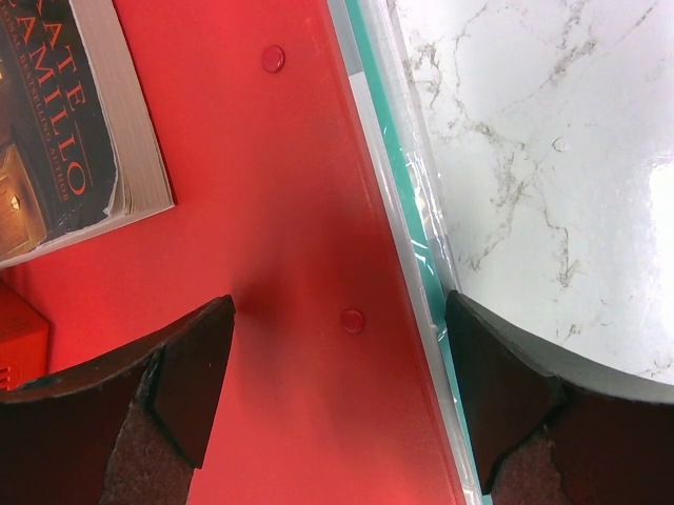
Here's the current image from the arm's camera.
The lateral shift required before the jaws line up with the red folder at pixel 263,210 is 2.7 cm to the left.
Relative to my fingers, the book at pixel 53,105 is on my left.
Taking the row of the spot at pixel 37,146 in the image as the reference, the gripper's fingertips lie below it.
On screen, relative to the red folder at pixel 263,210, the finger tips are lower.
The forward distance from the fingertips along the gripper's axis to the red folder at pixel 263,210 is 2.6 cm.
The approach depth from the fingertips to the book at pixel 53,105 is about 5.9 cm.
